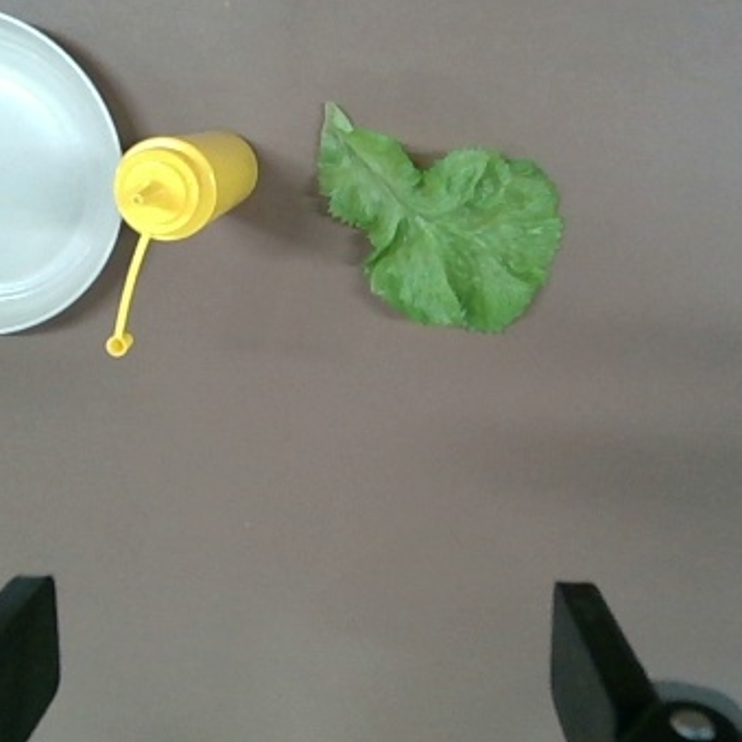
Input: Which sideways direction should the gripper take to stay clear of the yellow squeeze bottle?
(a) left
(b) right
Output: b
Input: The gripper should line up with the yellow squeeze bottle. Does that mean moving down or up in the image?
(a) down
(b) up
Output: b
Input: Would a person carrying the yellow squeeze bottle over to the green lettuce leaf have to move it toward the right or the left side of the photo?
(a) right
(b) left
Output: a
